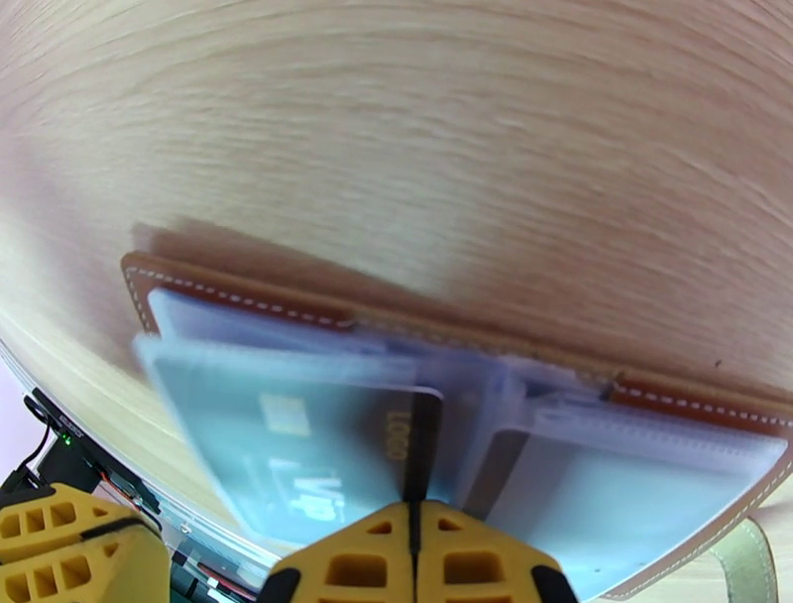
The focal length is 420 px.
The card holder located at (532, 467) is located 33mm from the end effector's fingertips.
